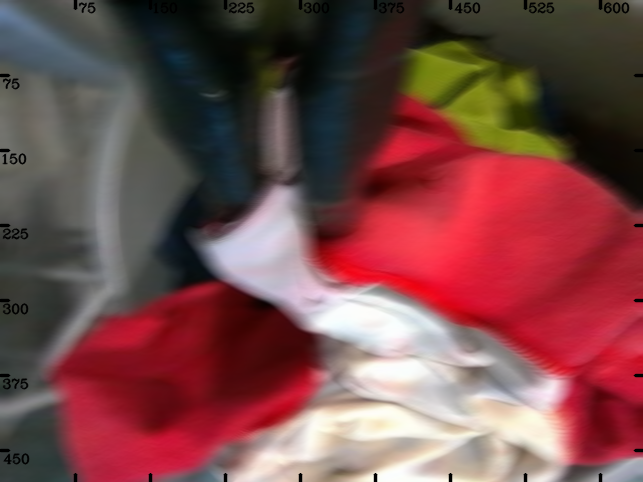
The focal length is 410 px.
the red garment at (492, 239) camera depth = 105 millimetres.
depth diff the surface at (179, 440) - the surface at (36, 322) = -900 millimetres.
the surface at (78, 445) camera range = 197 millimetres.
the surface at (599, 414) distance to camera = 180 millimetres.
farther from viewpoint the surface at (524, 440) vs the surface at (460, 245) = The surface at (524, 440).
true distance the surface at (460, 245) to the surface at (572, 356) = 42 millimetres.
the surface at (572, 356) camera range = 105 millimetres.
